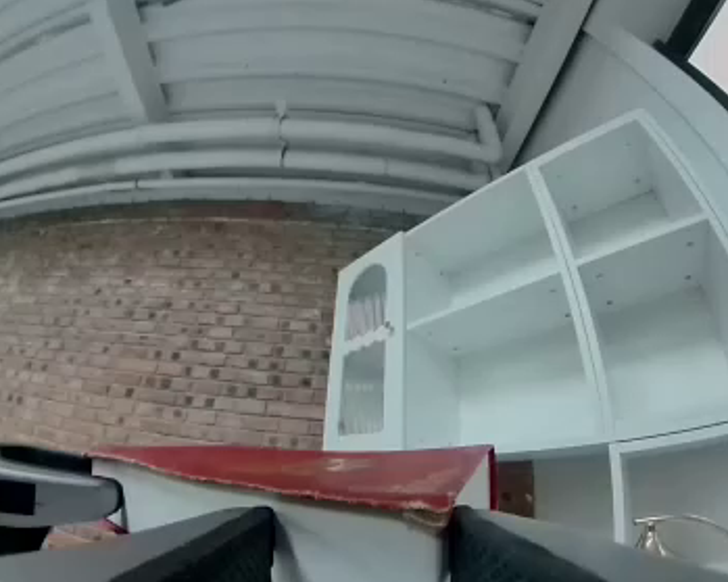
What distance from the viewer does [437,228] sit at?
3.108ft

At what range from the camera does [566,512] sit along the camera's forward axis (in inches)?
33.82

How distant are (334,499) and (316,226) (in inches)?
63.44

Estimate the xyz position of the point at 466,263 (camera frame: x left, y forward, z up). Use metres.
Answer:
(-0.346, 1.058, 0.097)

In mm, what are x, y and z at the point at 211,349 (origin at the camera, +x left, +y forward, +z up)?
(636, 1213, -229)

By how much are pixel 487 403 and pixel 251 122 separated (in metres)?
1.461

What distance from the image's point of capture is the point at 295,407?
1.125 metres

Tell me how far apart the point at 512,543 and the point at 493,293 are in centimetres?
65.0

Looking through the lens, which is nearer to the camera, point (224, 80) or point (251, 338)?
point (251, 338)

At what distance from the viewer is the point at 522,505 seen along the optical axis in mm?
1024

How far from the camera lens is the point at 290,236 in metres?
1.575

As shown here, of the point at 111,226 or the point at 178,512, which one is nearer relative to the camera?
the point at 178,512

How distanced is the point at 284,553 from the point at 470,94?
197.0 centimetres

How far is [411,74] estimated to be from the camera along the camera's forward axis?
1514 mm

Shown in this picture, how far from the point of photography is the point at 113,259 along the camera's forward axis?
1410mm

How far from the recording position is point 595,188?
74.1 centimetres

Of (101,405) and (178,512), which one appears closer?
(178,512)
